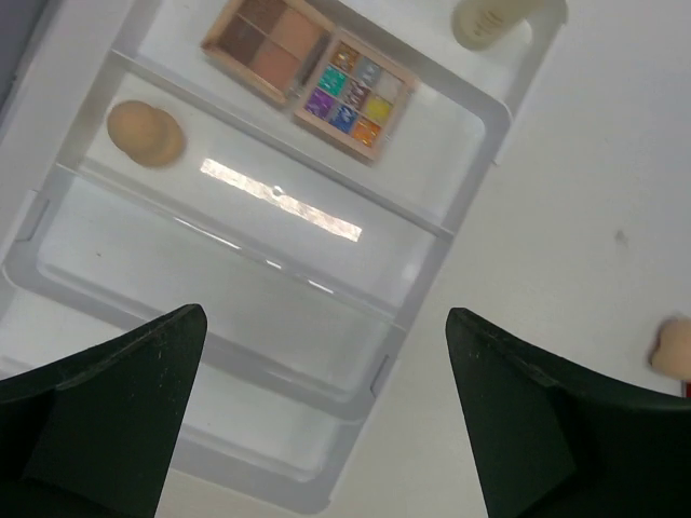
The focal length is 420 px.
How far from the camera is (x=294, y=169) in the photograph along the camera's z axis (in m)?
0.32

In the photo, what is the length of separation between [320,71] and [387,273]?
15.8 centimetres

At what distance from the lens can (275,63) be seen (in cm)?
28.9

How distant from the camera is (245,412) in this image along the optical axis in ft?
1.07

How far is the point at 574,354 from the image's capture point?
1.249 feet

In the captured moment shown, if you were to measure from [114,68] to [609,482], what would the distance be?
328 millimetres

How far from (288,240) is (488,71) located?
211 mm

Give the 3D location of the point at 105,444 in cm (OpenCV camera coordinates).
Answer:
(-4.9, 3.7, 8.7)

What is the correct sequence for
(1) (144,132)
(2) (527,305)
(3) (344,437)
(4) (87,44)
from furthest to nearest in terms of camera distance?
(2) (527,305), (3) (344,437), (4) (87,44), (1) (144,132)

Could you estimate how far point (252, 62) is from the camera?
0.938 feet

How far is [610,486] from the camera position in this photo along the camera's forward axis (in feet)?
0.20

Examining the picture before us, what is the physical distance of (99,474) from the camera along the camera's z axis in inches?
3.32

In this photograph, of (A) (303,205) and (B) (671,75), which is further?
(B) (671,75)

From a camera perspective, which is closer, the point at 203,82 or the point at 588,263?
the point at 203,82

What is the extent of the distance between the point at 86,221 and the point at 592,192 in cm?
41.0

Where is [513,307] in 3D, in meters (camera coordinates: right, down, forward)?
(0.149, 0.036, 0.365)

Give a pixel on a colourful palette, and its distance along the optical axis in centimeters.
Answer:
(354, 92), 30.1 centimeters

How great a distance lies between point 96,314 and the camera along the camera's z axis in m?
0.30

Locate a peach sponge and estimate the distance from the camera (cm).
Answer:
[146, 133], 25.4 cm

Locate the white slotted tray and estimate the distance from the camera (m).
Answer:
(270,285), 0.322 m

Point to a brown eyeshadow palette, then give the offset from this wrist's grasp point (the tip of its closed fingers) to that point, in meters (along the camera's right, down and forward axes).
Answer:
[268,45], offset (-0.044, -0.167, 0.137)
